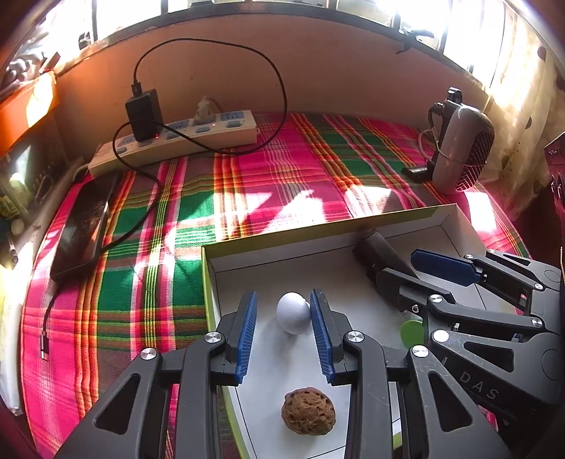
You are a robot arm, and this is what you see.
estimated depth of pixel (465, 226)	16.3 centimeters
front-most of pixel (245, 347), pixel (314, 364)	pixel (245, 347)
range to pixel (306, 209)	19.8 centimeters
Euclidean distance pixel (184, 70) to pixel (306, 209)	31.2 centimeters
pixel (376, 197) distance from pixel (465, 226)	10.4 centimeters
